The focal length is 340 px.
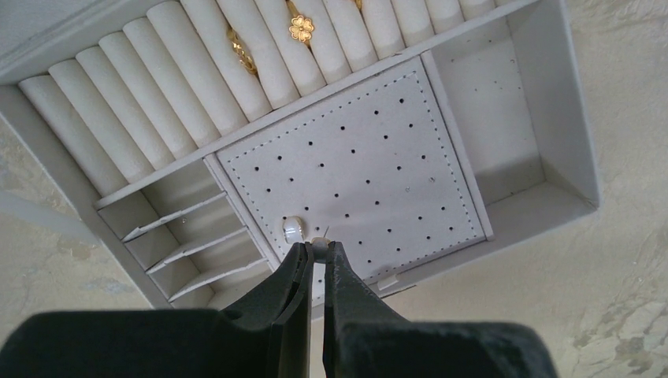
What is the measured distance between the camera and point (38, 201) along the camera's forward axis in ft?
0.788

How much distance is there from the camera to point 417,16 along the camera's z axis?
5.58 inches

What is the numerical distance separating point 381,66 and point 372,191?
5.7 cm

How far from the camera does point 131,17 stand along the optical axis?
13.9 cm

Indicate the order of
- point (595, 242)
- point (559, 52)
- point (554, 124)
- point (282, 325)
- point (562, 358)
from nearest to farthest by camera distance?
1. point (282, 325)
2. point (559, 52)
3. point (554, 124)
4. point (595, 242)
5. point (562, 358)

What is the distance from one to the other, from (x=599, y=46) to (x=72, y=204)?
30.6cm

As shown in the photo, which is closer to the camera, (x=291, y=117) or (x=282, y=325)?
(x=282, y=325)

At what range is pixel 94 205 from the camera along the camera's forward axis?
15.9 centimetres

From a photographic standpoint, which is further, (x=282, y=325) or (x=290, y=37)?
(x=290, y=37)

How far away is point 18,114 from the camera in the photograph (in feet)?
0.467

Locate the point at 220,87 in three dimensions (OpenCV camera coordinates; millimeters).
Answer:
(-53, -47, 152)

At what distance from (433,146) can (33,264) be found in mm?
307

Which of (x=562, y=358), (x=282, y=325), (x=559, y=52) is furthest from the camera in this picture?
(x=562, y=358)

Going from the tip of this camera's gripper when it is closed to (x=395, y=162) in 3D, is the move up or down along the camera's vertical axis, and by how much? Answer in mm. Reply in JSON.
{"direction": "up", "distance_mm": 39}

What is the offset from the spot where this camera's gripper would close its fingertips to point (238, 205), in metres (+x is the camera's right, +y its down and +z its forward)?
(-0.040, -0.019, 0.013)

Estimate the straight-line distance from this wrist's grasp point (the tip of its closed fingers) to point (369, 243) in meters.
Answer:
0.034

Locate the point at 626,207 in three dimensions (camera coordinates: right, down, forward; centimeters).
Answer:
(21.5, 1.1, 25.0)

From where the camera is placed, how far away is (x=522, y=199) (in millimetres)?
189

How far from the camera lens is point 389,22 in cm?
14.3

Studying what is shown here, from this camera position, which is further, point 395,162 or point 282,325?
point 395,162

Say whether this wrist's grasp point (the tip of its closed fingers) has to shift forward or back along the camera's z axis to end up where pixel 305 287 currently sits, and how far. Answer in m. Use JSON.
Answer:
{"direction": "back", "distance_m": 0.056}

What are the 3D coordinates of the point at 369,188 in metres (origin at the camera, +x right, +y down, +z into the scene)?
(0.014, -0.002, 0.163)

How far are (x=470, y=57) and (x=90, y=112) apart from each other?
0.185 metres

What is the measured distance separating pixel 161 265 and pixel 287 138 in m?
0.093

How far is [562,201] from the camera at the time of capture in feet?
0.561

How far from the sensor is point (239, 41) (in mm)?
145

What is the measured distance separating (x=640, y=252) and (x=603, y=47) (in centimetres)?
16.5
